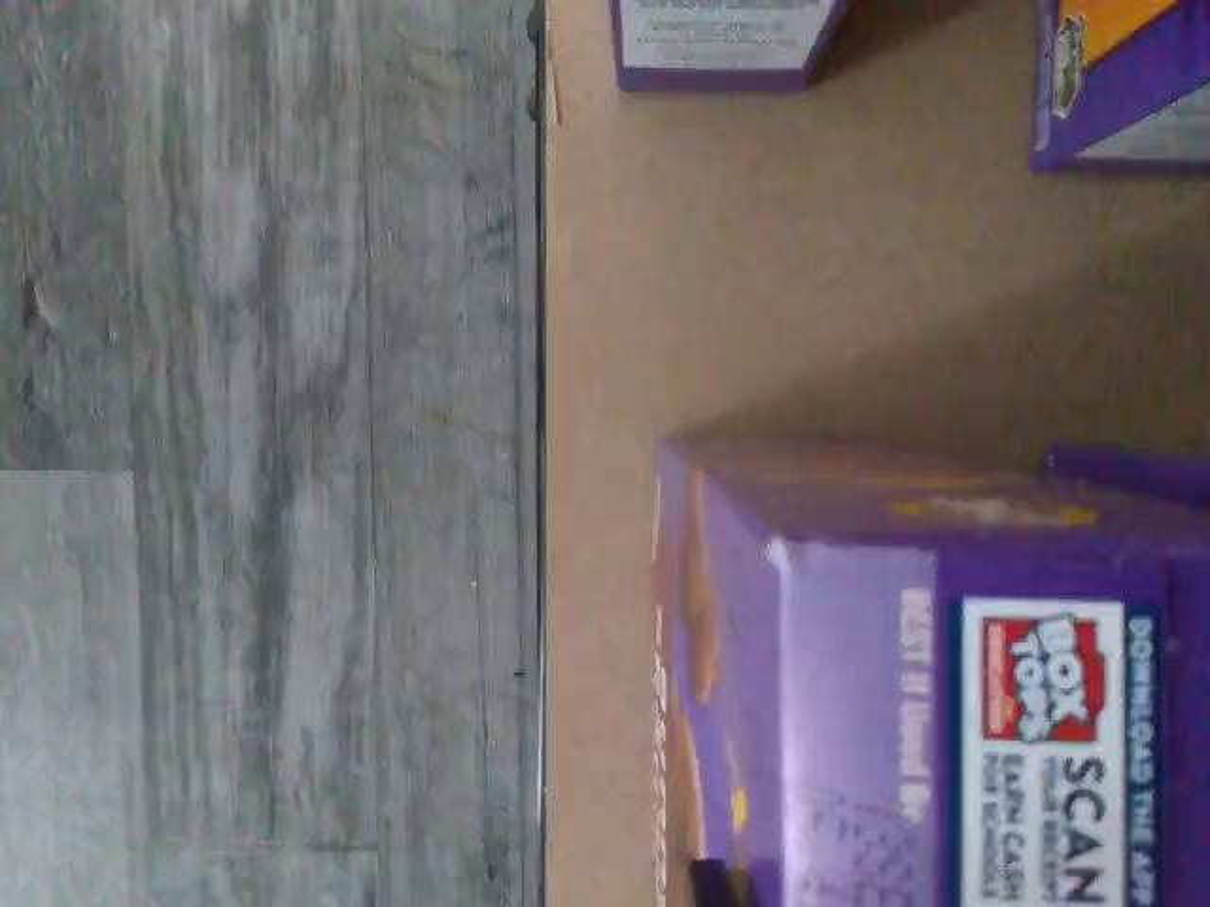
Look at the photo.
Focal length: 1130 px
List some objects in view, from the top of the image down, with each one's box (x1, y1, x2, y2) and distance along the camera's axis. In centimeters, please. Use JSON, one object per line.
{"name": "purple cardboard box", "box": [1030, 0, 1210, 170], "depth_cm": 23.3}
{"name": "purple cardboard box", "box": [611, 0, 845, 91], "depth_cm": 24.8}

